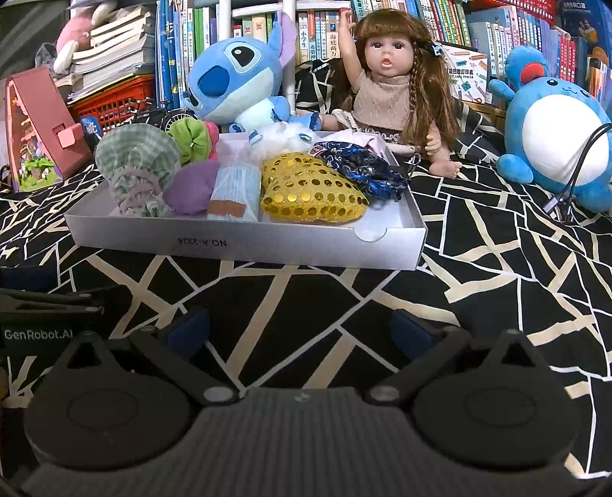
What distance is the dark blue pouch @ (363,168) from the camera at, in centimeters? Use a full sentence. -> In this image, the depth of the dark blue pouch @ (363,168) is roughly 20.3 cm.
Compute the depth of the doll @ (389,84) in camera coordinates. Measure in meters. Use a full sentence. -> In camera coordinates, the doll @ (389,84) has a depth of 0.323 m.
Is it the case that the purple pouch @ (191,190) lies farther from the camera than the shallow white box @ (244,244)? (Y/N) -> Y
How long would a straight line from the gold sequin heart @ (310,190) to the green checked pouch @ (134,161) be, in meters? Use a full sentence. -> The segment joining the gold sequin heart @ (310,190) and the green checked pouch @ (134,161) has a length of 0.141 m.
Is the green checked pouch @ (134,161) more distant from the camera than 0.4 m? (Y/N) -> N
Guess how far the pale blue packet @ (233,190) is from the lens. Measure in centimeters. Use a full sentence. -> The camera is separated from the pale blue packet @ (233,190) by 21.6 cm.
